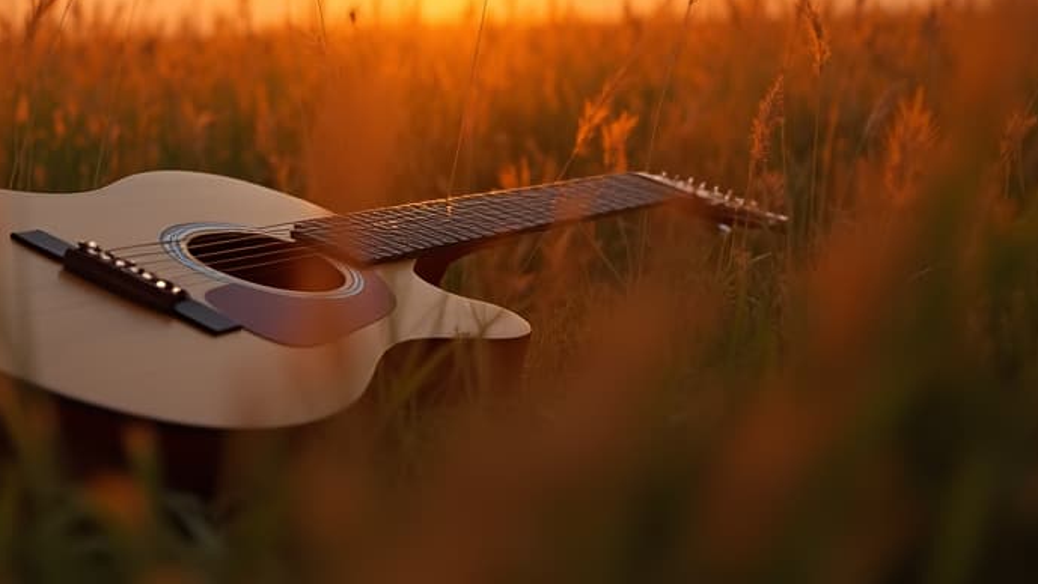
How far off is the guitar bridge @ <124, 279> from whoever took this picture? Spell it out.

Four feet

need distance the guitar bridge @ <124, 279> to the fretboard @ <476, 219>
Spell it out.

One foot

